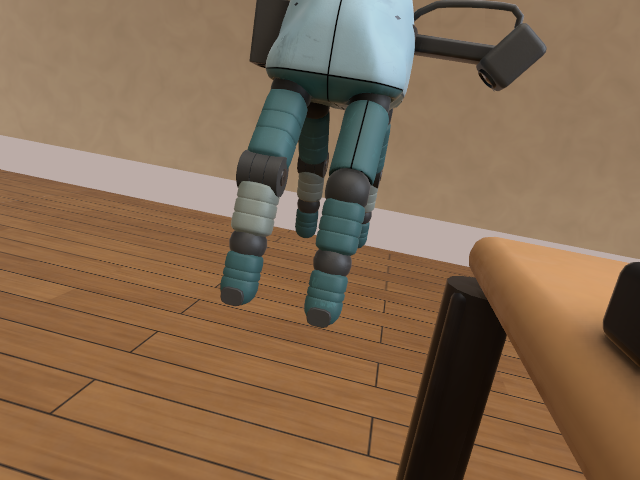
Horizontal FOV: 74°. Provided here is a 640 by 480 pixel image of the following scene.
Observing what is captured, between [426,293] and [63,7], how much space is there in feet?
21.003

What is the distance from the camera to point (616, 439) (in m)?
0.143

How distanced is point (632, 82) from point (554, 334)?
6.022 metres

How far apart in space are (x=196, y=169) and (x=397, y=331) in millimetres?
4734

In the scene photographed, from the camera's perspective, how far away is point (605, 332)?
19.6 cm

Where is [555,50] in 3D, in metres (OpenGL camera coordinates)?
(2.723, 2.191, -4.873)

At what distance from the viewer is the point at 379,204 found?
5.638 metres

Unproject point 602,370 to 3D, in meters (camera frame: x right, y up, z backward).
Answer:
(0.116, -0.053, -0.173)

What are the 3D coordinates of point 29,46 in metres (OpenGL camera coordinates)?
(-4.193, 2.793, -6.084)

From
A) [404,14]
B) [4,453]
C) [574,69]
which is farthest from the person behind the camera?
[574,69]

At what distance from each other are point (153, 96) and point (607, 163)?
5926mm

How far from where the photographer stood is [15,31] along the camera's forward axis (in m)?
6.074

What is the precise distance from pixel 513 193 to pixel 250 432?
497.9cm

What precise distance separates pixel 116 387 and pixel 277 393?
0.507 metres

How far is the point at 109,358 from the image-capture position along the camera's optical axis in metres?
1.458

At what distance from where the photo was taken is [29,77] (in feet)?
20.310

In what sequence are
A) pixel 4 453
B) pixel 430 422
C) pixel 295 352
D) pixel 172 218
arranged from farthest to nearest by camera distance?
1. pixel 172 218
2. pixel 295 352
3. pixel 4 453
4. pixel 430 422

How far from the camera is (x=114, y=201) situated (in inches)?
142.63

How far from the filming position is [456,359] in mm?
419

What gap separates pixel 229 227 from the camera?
134.63 inches

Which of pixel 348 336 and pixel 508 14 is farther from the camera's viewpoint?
pixel 508 14

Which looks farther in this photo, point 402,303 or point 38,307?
point 402,303

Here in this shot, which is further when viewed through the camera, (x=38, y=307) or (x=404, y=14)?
(x=38, y=307)
